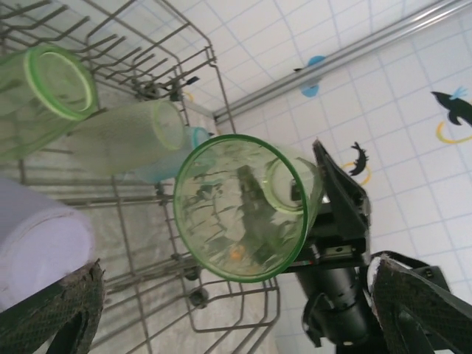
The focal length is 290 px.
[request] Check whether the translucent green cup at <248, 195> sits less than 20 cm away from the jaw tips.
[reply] yes
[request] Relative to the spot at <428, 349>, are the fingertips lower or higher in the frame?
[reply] higher
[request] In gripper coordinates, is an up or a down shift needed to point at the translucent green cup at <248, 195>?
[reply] down
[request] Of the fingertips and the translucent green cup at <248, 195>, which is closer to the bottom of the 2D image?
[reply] the fingertips
